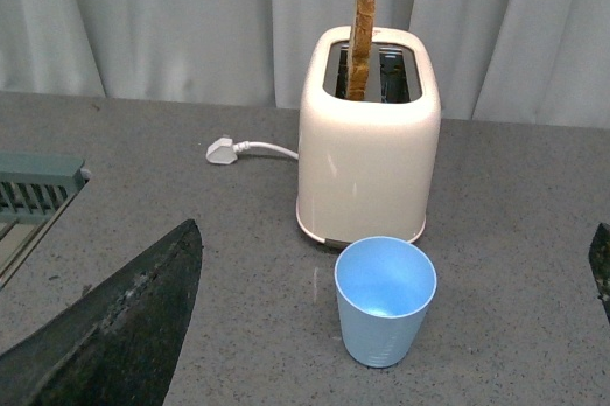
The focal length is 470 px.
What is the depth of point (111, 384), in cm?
6.9
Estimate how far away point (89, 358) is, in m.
0.064
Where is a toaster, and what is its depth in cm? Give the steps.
Location: (367, 147)
Opposite edges: (300, 135), (436, 140)
Size in pixels = sqrt((436 - 300)^2 + (140 - 135)^2) = 136 px
Physical size: about 12.3 cm
Depth = focal length * physical size / size in pixels = 470 * 12.3 / 136 = 42.5 cm
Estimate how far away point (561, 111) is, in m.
0.713
